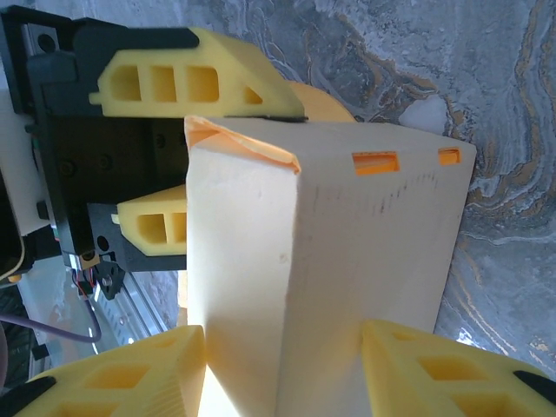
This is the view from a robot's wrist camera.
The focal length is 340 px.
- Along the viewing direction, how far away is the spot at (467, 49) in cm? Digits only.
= 12.8
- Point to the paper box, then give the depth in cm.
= (347, 261), 8.1 cm
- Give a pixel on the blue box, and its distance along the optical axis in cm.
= Blue box not visible
